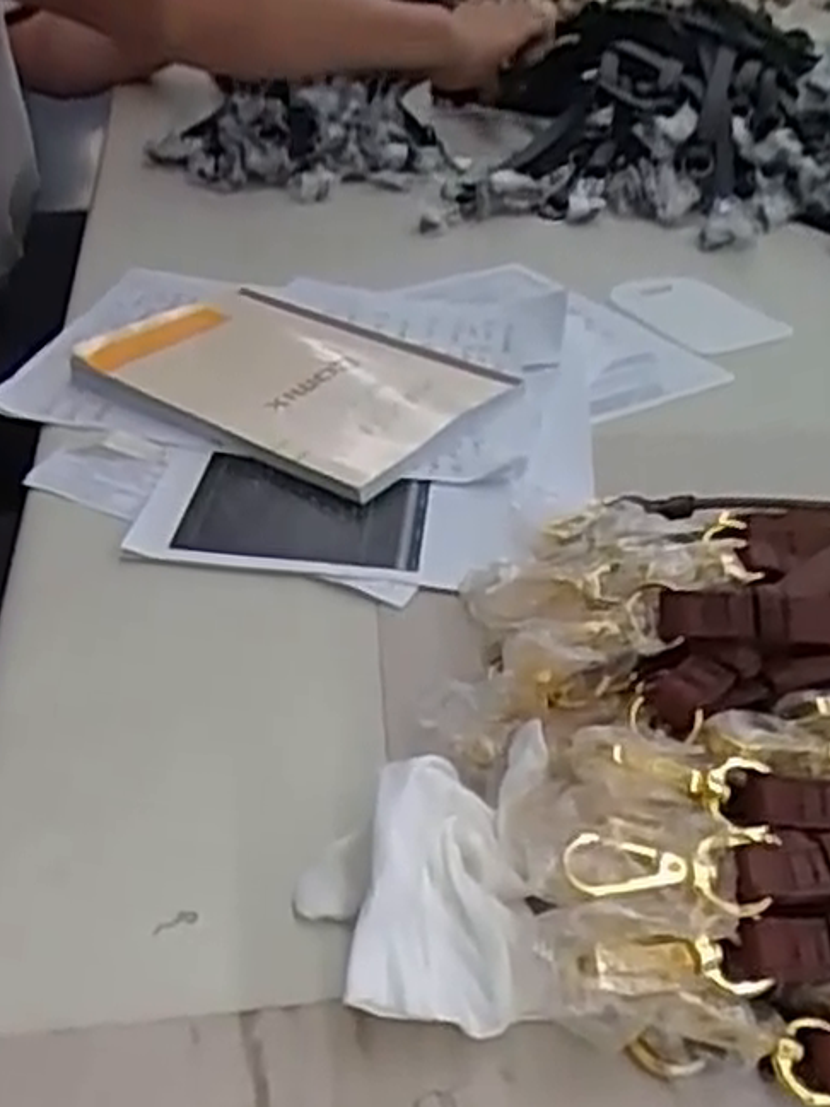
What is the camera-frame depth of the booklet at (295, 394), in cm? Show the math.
Edges: (74, 350), (518, 385)
Physical size across the view: about 24.9 cm
Size in the image = sqrt((518 - 74)^2 + (385 - 350)^2) = 445 px
Focal length: about 1210 px
Distance = focal length * physical size / size in the image = 1210 * 24.9 / 445 = 67.7 cm
